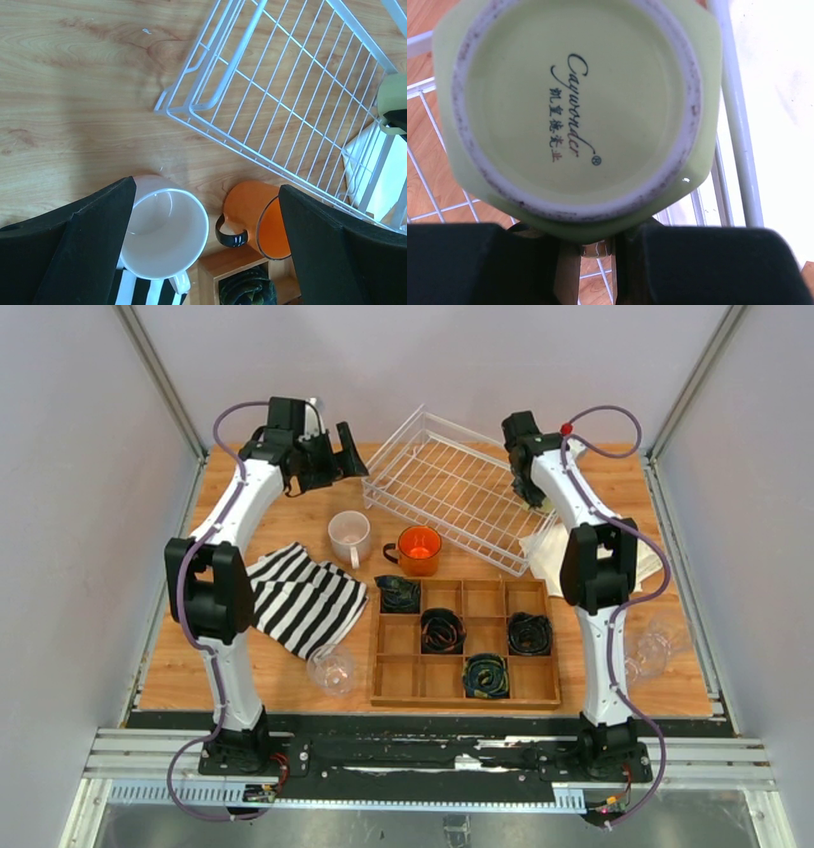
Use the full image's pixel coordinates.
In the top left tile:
How far are you from the white mug near (164, 232)? Measure from the fingertips.
1. 12.2 centimetres
2. 17.7 centimetres
2. 17.7 centimetres
